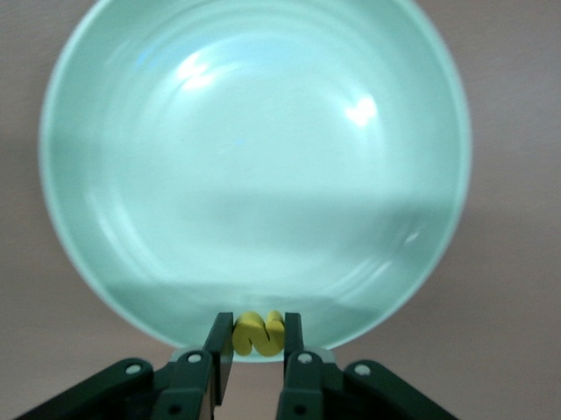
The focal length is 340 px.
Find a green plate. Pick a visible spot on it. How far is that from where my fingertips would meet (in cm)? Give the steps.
Where the fingertips would meet: pixel (260, 334), depth ≈ 16.4 cm
Green plate: pixel (254, 166), depth ≈ 17.8 cm
Ahead = object depth - fingertip depth = 17.8 - 16.4 = 1.4 cm
Right of the fingertips ≈ -0.4 cm
Down from the fingertips ≈ -8.3 cm
Distance = sqrt(ahead^2 + right^2 + down^2) = sqrt(1.4^2 + (-0.4)^2 + (-8.3)^2) = 8.4 cm
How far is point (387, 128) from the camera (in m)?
0.177
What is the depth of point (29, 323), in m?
0.193
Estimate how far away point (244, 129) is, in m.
0.173
